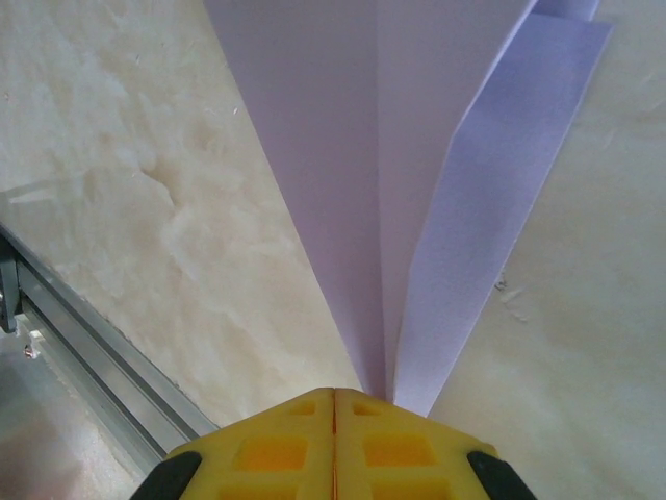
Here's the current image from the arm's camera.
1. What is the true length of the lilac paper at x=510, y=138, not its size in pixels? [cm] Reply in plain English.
The longest side of the lilac paper at x=510, y=138 is approximately 8.1 centimetres.
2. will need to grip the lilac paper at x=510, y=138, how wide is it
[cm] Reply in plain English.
The breadth of the lilac paper at x=510, y=138 is about 1.8 centimetres.
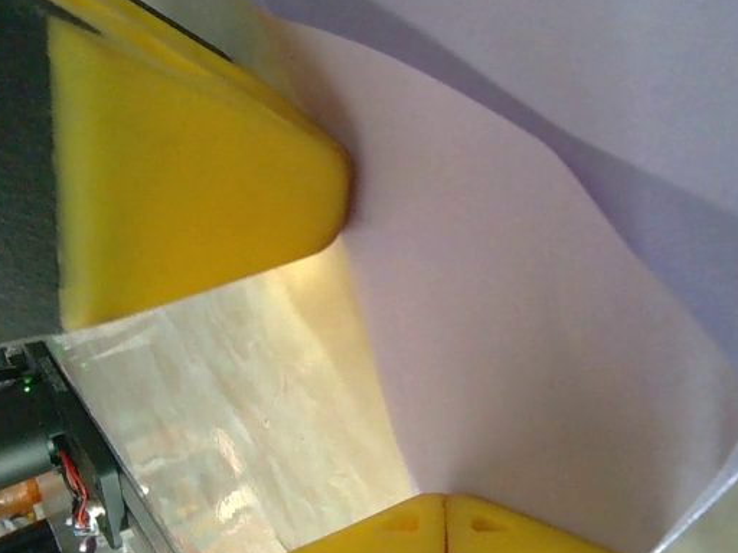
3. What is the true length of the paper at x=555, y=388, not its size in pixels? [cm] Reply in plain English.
The longest side of the paper at x=555, y=388 is approximately 8.3 centimetres.
